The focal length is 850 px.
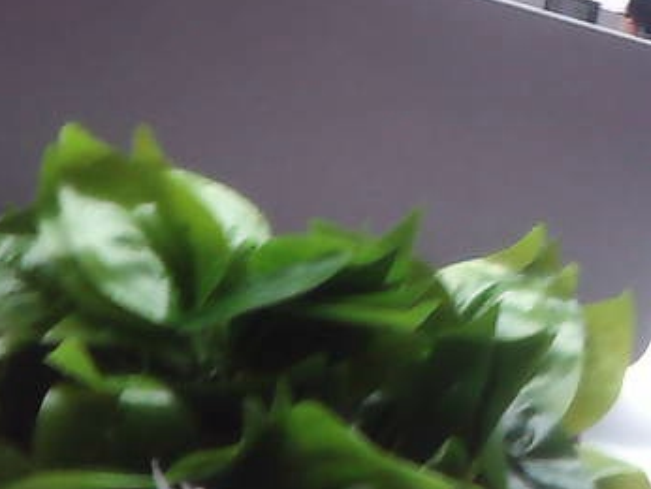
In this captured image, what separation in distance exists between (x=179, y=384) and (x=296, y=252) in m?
0.053

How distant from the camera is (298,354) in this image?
269 millimetres

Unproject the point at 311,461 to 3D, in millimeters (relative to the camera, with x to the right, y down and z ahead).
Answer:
(-4, 55, 218)

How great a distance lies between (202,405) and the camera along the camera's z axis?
0.822 feet

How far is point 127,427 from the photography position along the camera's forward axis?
23.9 cm

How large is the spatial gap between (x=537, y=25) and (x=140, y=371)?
54.4 cm

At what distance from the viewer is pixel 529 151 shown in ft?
2.427

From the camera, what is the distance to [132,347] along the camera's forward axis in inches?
9.94

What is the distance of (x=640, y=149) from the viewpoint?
0.770 meters

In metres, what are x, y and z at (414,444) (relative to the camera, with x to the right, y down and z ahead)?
(0.028, 0.063, 0.273)

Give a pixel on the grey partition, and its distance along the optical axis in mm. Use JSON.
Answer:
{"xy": [256, 70], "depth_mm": 649}

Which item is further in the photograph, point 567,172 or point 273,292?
point 567,172

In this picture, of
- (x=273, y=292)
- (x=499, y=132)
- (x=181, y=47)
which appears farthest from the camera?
(x=499, y=132)

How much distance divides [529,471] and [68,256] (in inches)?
5.96

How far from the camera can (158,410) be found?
0.242 m

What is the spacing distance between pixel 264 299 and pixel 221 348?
0.044 metres

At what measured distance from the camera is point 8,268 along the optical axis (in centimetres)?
27.1

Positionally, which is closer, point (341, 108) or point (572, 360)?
point (572, 360)
